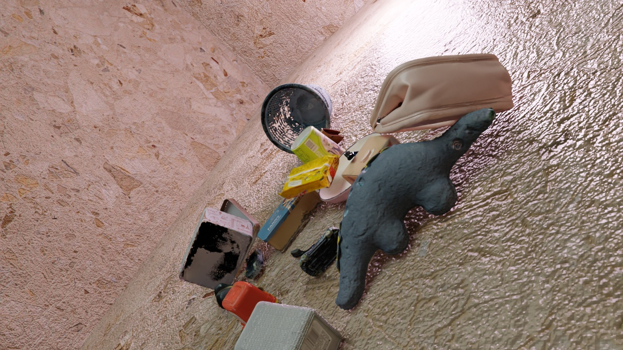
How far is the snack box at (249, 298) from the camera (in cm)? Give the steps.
Endpoints: (219, 291), (277, 301)
Physical size: about 11.4 cm
Size in the image = sqrt((277 - 219)^2 + (301 - 291)^2) = 59 px
Focal length: about 450 px
Depth = focal length * physical size / size in the image = 450 * 11.4 / 59 = 86.9 cm
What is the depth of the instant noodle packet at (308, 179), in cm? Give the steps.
Endpoints: (279, 194), (338, 156)
Physical size: about 15.8 cm
Size in the image = sqrt((338 - 279)^2 + (194 - 156)^2) = 70 px
Depth = focal length * physical size / size in the image = 450 * 15.8 / 70 = 101.6 cm
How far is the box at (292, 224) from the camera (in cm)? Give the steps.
Endpoints: (315, 191), (273, 247)
Physical size: about 16.6 cm
Size in the image = sqrt((315 - 273)^2 + (247 - 191)^2) = 70 px
Depth = focal length * physical size / size in the image = 450 * 16.6 / 70 = 106.7 cm
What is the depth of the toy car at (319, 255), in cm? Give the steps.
Endpoints: (300, 267), (339, 229)
Physical size: about 9.7 cm
Size in the image = sqrt((339 - 300)^2 + (267 - 229)^2) = 54 px
Depth = focal length * physical size / size in the image = 450 * 9.7 / 54 = 80.8 cm
